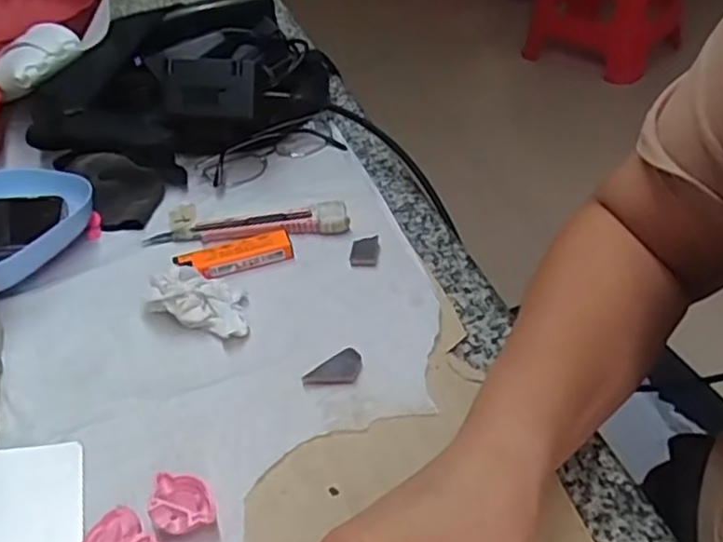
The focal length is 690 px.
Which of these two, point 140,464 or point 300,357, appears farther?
point 300,357

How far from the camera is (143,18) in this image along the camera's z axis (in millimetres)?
654

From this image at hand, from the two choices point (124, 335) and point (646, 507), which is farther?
point (124, 335)

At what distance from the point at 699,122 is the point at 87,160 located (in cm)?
44.4

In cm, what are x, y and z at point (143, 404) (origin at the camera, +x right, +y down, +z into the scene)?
(-12.2, 7.5, 38.8)

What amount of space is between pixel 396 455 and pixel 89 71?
0.47 metres

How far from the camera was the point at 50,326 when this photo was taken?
446 mm

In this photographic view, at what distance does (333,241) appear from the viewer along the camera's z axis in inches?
19.14

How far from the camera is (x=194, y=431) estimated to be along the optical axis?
0.37 m

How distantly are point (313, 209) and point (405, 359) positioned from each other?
154mm

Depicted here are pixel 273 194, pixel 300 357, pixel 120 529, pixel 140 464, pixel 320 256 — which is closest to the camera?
pixel 120 529

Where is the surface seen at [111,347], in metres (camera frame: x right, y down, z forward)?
(-0.154, 0.047, 0.425)

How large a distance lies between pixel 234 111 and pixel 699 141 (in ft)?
1.13

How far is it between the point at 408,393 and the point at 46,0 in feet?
2.57

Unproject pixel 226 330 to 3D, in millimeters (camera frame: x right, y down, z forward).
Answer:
(-82, 36, 423)

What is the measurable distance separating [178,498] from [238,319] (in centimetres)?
12.5

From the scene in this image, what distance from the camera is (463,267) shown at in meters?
0.46

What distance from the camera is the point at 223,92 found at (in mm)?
533

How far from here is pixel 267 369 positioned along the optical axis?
0.40 metres

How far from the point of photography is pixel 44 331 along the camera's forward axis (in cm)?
44.2

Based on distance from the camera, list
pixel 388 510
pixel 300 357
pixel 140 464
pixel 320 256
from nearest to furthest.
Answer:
pixel 388 510
pixel 140 464
pixel 300 357
pixel 320 256

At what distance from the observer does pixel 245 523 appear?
32.8 cm

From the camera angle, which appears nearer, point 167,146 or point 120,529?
point 120,529
